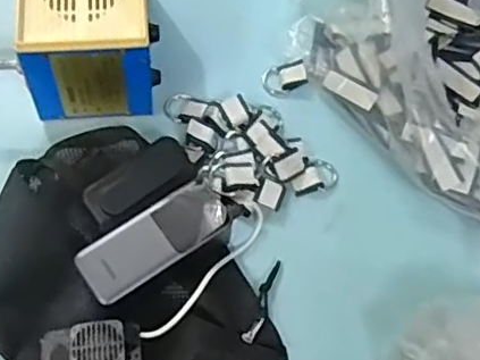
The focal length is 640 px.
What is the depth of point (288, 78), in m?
0.650
